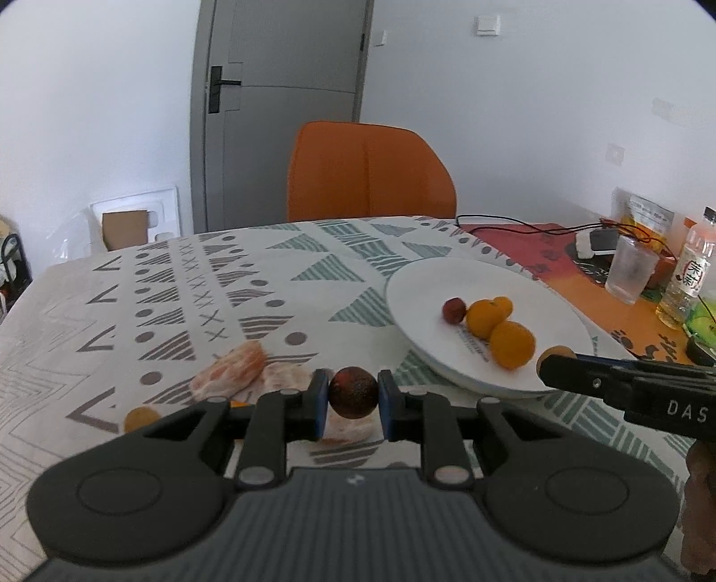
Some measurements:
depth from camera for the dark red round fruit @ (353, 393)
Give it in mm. about 129 mm
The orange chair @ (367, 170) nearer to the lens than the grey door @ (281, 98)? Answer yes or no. yes
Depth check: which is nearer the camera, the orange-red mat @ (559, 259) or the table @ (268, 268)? the table
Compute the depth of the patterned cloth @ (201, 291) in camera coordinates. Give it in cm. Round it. about 32 cm
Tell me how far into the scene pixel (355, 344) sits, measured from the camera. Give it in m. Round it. about 0.28 m
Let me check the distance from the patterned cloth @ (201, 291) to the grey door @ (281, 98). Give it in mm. about 1450 mm
